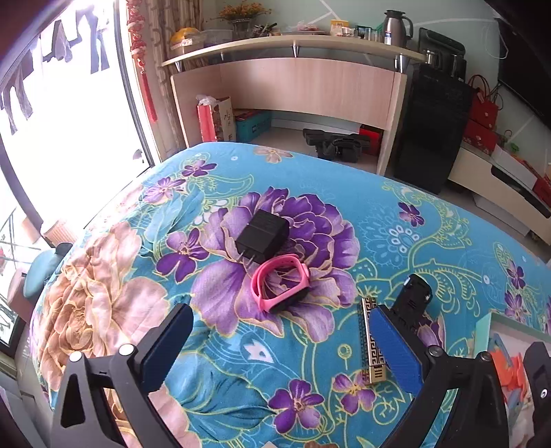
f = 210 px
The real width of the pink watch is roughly sixty millimetres.
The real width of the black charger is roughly forty-three millimetres.
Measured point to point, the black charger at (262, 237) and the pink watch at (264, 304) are seventy-one millimetres apart.
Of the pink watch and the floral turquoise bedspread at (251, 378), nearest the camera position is the floral turquoise bedspread.
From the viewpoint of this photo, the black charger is two hundred nineteen millimetres away.
